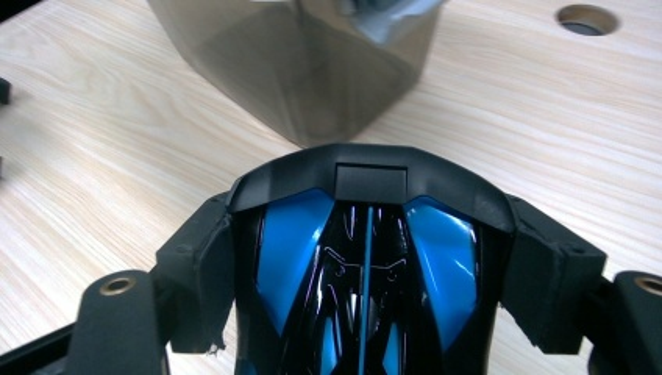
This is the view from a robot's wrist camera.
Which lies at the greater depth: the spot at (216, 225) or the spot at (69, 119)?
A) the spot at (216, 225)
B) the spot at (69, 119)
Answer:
B) the spot at (69, 119)
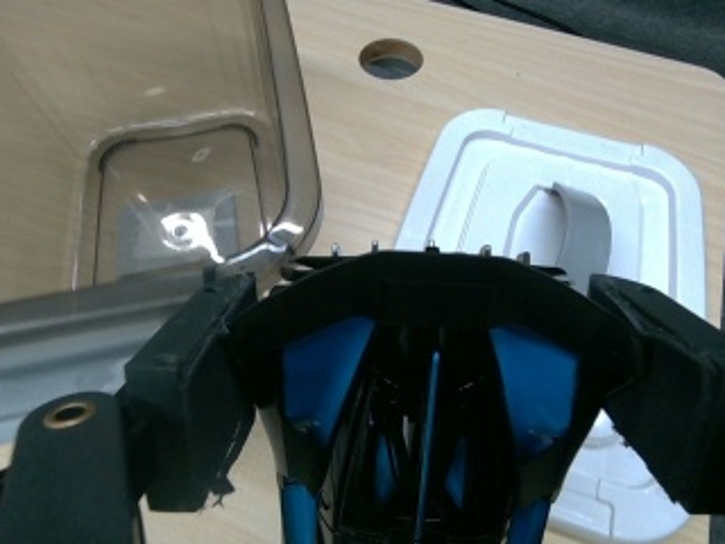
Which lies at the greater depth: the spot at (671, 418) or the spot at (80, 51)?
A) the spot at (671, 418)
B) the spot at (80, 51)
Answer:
B) the spot at (80, 51)
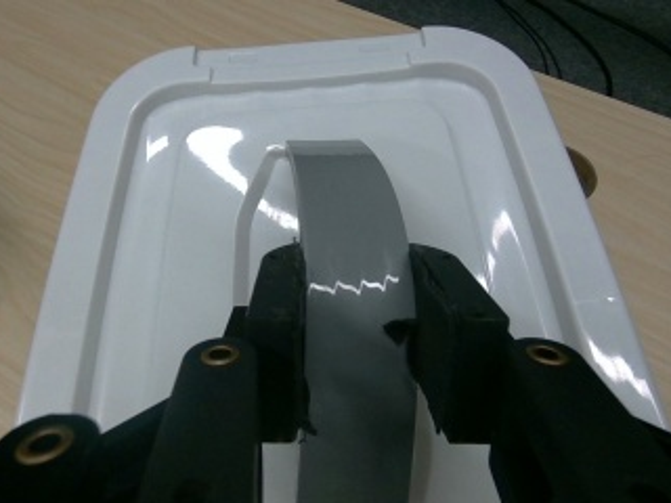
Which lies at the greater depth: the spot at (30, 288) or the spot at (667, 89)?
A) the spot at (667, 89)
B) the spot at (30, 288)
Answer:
A) the spot at (667, 89)
